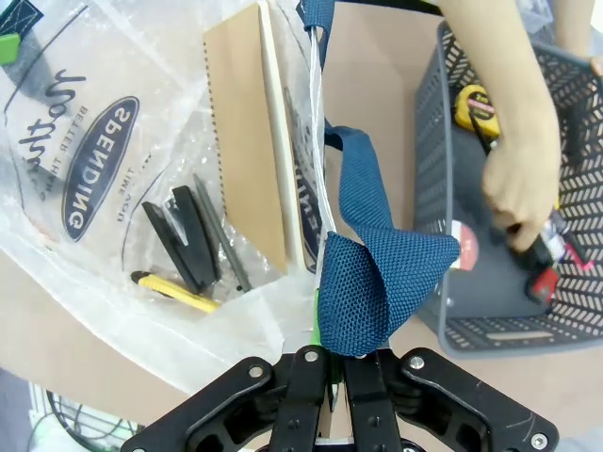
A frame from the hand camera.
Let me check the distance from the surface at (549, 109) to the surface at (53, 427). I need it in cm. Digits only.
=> 138.0
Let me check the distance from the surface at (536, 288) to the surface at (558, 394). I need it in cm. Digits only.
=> 15.8
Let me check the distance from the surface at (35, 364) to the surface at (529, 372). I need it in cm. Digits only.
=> 68.0
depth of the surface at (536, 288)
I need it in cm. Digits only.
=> 34.6
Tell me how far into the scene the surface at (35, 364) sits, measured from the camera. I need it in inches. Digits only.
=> 14.3
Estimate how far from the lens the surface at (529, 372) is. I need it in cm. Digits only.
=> 33.9
